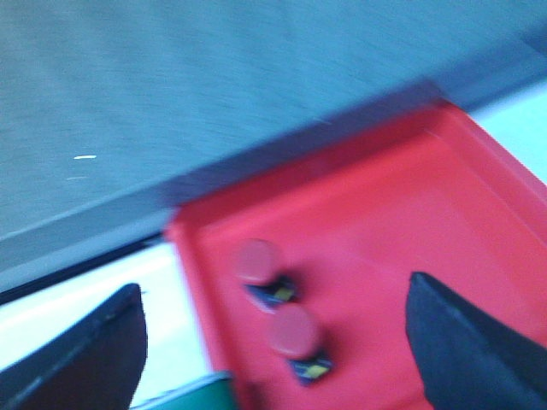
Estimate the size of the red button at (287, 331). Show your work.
Physical span ≈ 3.4 cm
Opposite edges: (269, 331), (320, 331)
Apparent span = 320 − 269 = 51 px
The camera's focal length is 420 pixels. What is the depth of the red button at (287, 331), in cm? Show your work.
Depth = focal length × physical span ÷ apparent span = 420 × 3.4 ÷ 51 = 28.0 cm
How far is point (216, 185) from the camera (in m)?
0.389
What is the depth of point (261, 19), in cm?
47.9
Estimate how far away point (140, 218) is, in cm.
38.9
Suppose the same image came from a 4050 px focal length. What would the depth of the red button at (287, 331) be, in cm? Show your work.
Depth = focal length × physical span ÷ apparent span = 4050 × 3.4 ÷ 51 = 270.0 cm
